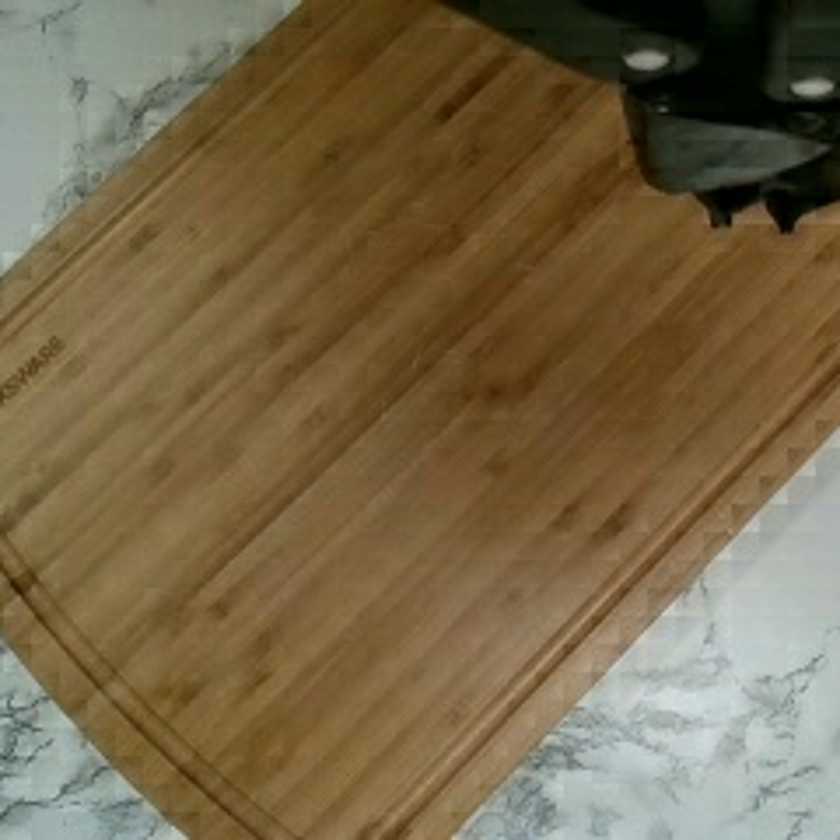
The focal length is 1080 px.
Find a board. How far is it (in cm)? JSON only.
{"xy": [386, 474], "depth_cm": 43.4}
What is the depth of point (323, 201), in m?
0.459
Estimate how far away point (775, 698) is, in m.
0.423
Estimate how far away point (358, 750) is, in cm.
41.5
